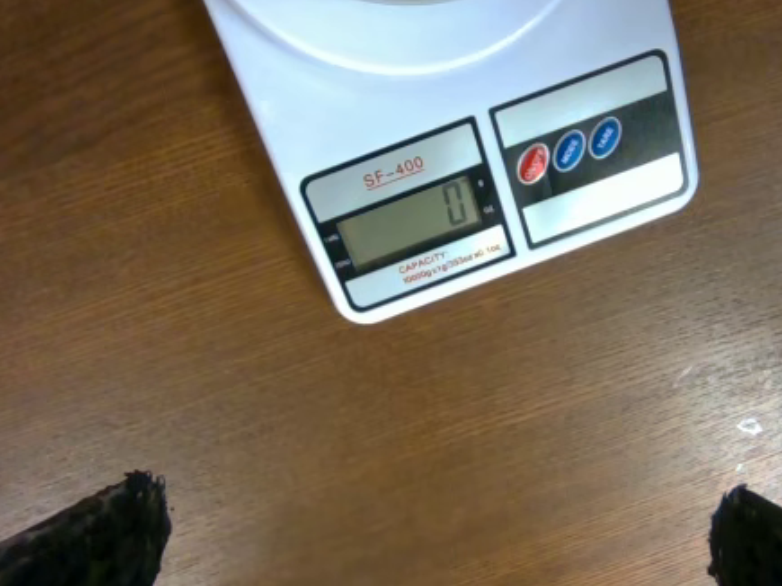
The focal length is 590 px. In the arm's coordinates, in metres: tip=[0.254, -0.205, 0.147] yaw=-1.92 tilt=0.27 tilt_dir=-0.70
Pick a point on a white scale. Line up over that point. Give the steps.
White scale: at (471, 108)
Going straight down, the gripper lands at: (415, 313)
Offset right in the image ~ 0.020 m
Offset up in the image ~ 0.082 m
Image right, in the arm's axes = (cos(yaw), sin(yaw)) = (cos(-1.92), sin(-1.92)) = (-0.342, -0.940)
Image up, in the arm's axes = (-sin(yaw), cos(yaw)) = (0.940, -0.342)
Move = offset right * image right + offset up * image up = 0.020 * (-0.342, -0.940) + 0.082 * (0.940, -0.342) = (0.070, -0.047) m
Goal = tip + move = (0.254, -0.205) + (0.070, -0.047) = (0.324, -0.252) m
Length of the move = sqrt(0.070**2 + (-0.047)**2) = 0.084 m
Already lined up (within 0.02 m)? 0.084 >= 0.02, so no
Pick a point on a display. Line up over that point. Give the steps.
Display: at (432, 213)
Going straight down, the gripper lands at: (415, 313)
Offset right in the image ~ 0.006 m
Offset up in the image ~ 0.044 m
Image right, in the arm's axes = (cos(yaw), sin(yaw)) = (cos(-1.92), sin(-1.92)) = (-0.342, -0.940)
Image up, in the arm's axes = (-sin(yaw), cos(yaw)) = (0.940, -0.342)
Move = offset right * image right + offset up * image up = 0.006 * (-0.342, -0.940) + 0.044 * (0.940, -0.342) = (0.039, -0.021) m
Goal = tip + move = (0.254, -0.205) + (0.039, -0.021) = (0.293, -0.226) m
Length of the move = sqrt(0.039**2 + (-0.021)**2) = 0.044 m
Already lined up (within 0.02 m)? 0.044 >= 0.02, so no
